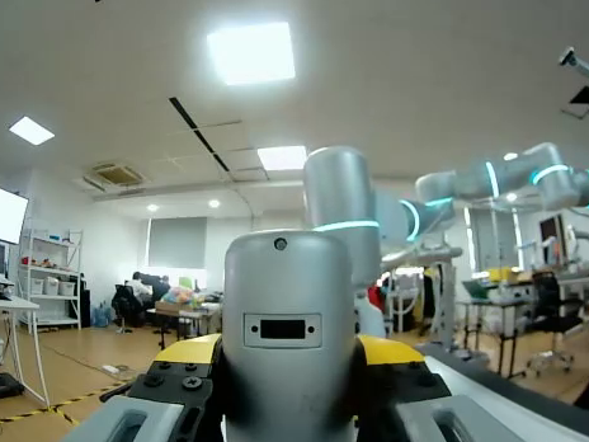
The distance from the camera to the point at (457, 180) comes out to 0.72 m.
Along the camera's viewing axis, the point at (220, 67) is 1.91 m out.
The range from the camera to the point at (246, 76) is 1.94 m.
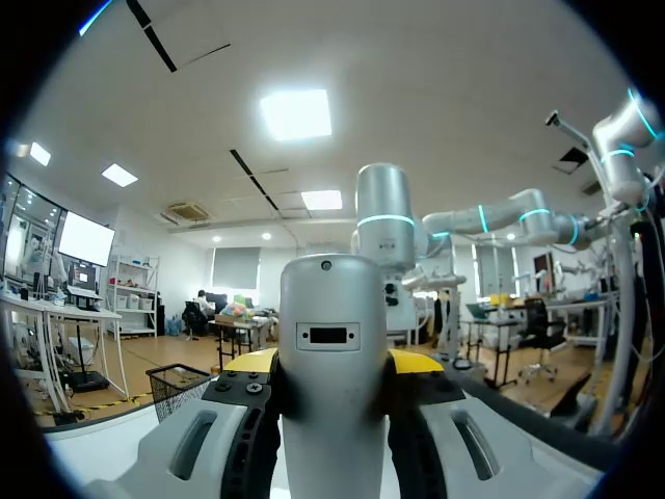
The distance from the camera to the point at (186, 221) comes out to 4.02 m.
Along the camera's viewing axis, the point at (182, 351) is 2.78 m out.
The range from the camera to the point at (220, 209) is 3.64 m.
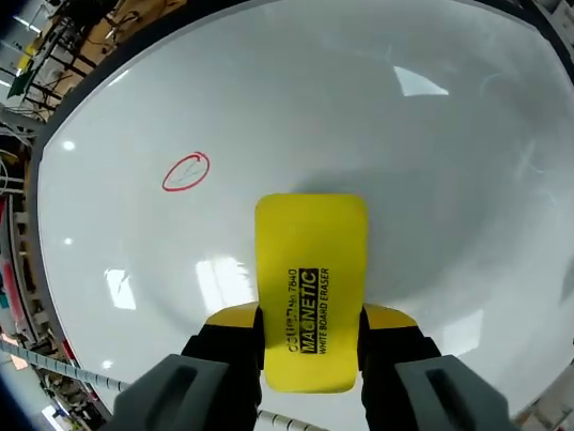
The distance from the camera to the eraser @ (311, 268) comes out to 0.09 m.
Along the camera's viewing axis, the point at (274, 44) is 0.13 m out.
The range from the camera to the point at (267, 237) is 0.09 m.
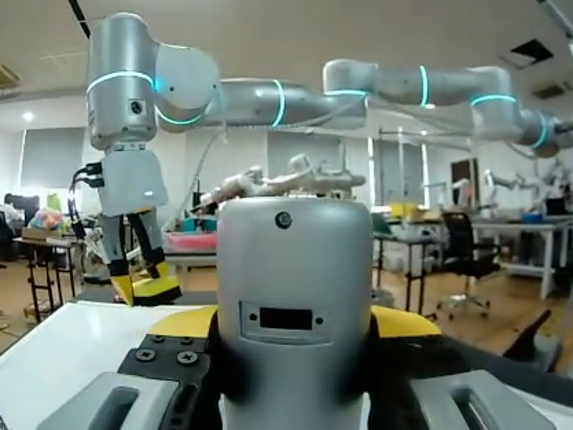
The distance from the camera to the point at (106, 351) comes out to 0.33 m.
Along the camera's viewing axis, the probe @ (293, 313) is 0.08 m out.
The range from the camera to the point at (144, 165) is 0.34 m.
